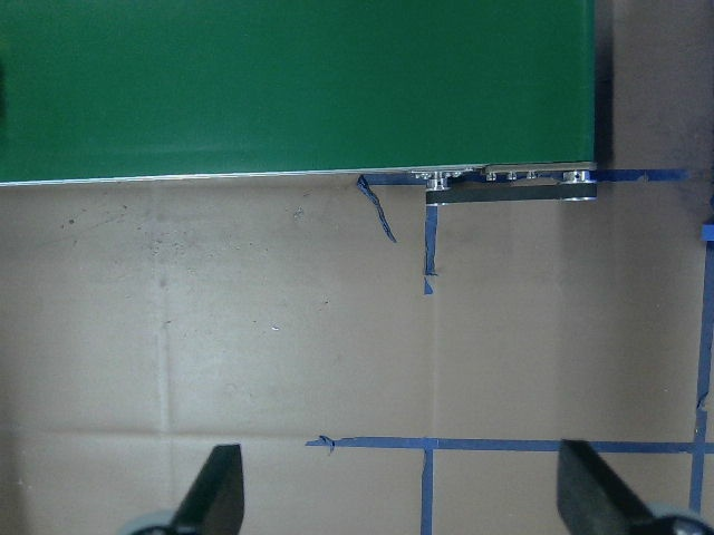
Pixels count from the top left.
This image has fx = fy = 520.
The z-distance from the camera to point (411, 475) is 47.8 centimeters.
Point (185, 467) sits 49.3 centimeters from the camera.
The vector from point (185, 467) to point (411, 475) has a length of 21.3 centimeters.
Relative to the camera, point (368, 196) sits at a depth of 45.7 centimeters.
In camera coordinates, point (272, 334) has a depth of 47.5 centimeters.
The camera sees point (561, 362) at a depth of 45.9 centimeters.
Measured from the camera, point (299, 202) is 46.2 centimeters away.
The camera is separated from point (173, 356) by 48.4 centimeters.
